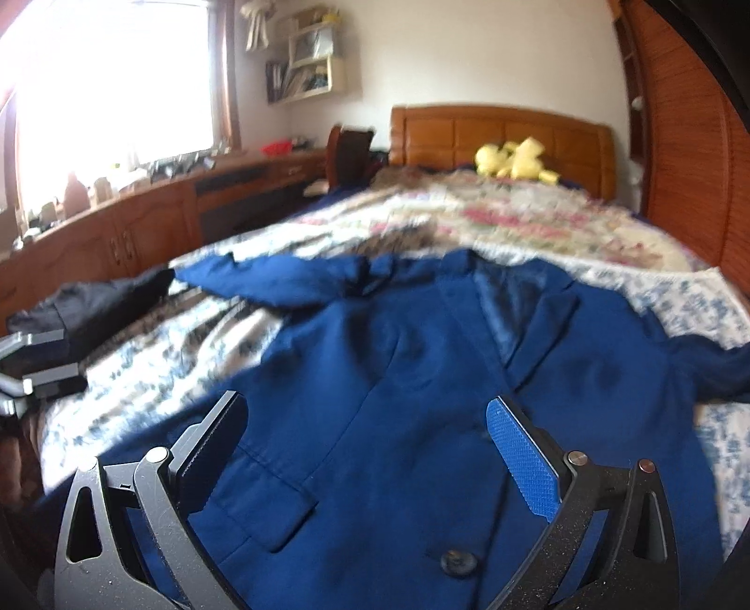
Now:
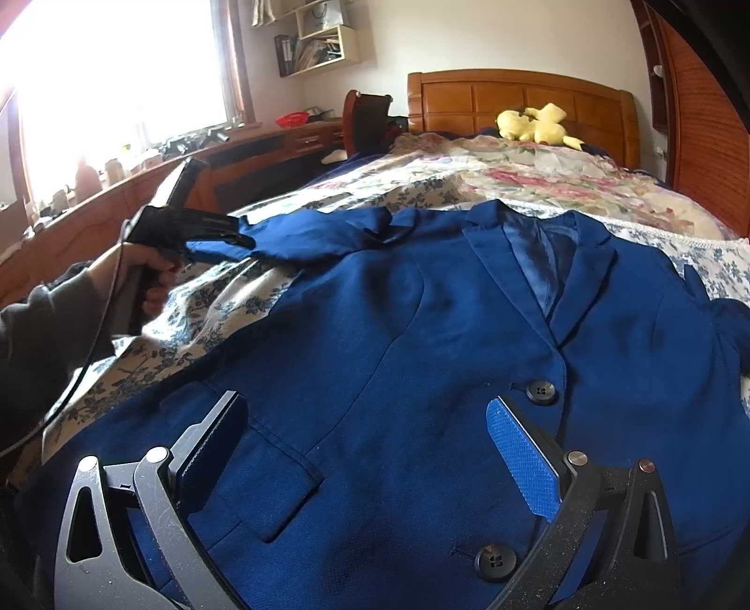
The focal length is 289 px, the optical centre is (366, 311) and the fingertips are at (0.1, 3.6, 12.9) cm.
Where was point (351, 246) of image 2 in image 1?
[334, 294]
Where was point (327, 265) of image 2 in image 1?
[313, 312]
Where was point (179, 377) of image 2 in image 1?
[182, 413]
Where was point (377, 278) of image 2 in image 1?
[358, 326]
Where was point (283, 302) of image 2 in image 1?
[274, 349]
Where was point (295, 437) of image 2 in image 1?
[292, 469]
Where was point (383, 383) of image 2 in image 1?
[364, 423]
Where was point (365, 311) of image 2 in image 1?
[348, 357]
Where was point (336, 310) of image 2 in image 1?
[322, 356]
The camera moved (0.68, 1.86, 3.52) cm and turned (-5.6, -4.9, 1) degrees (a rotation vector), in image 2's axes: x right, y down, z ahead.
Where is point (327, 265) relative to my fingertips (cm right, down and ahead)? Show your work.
Match in image 1: (313, 312)
Lens distortion: small
Corrected for the turn = (313, 312) rotated by (5.6, 4.9, -1) degrees = (338, 285)
Disparity in y = 285 - 265 = 20 px
Pixels from centre = 285 - 311 = -26 px
Depth = (focal length * move down - pixels from centre * move ahead) / disparity = (289 * 1.86 - (-26) * 3.52) / 20 = (537.54 - (-91.52)) / 20 = 629.06 / 20 = 31.5 cm
Right of the camera = (x - centre x) * depth / focal length = (327 - 366) * 31.5 / 289 = -4.3 cm
Down from the camera = (y - centre y) * depth / focal length = (265 - 311) * 31.5 / 289 = -5.0 cm
From the fingertips = (right, down, depth) - fingertips = (-4.3, -5.0, 31.5) - (0.1, 3.6, 12.9) = (-4.4, -8.6, 18.6) cm
If I closed now, would that point be between the fingertips? no
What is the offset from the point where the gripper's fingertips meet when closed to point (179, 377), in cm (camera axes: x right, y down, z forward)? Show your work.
Match in image 1: (182, 413)
Lens distortion: too large to triangulate
Estimated depth: about 18.2 cm
Right of the camera: about -14.2 cm
Down from the camera: about 5.0 cm
From the fingertips = (right, down, depth) - fingertips = (-14.2, 5.0, 18.2) - (0.1, 3.6, 12.9) = (-14.3, 1.4, 5.3) cm
If I closed now, would that point be between the fingertips? no
